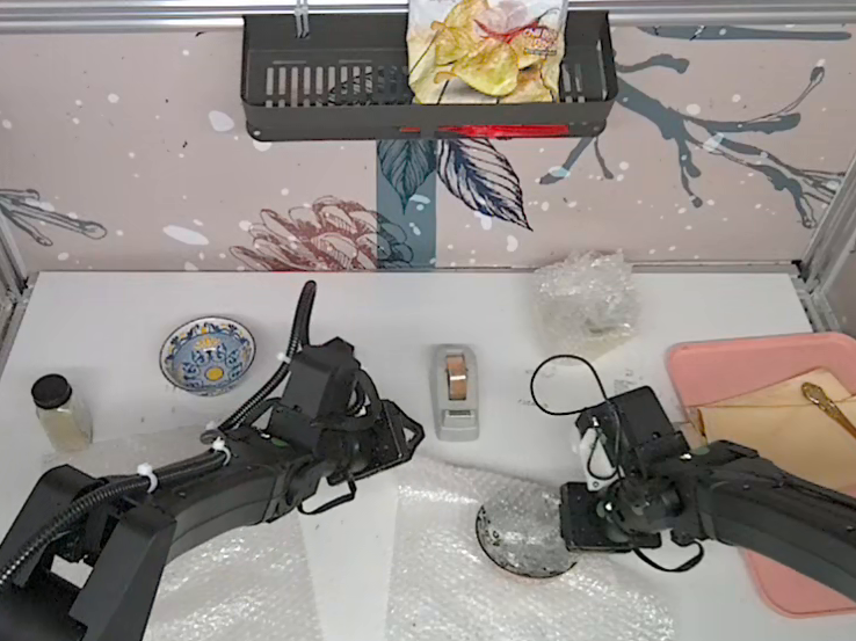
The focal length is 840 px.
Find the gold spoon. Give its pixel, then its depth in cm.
(810, 390), 108.4 cm
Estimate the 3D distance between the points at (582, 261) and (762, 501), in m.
0.549
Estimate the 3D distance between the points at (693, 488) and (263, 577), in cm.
47.5
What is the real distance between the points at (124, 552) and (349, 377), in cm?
31.2
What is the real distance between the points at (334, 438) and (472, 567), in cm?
25.3
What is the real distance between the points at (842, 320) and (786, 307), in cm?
8.7
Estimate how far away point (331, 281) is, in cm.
126.0
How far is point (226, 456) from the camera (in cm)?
64.3
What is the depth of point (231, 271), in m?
1.266
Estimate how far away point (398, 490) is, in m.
0.997
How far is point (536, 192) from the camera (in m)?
1.183
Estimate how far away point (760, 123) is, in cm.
108.7
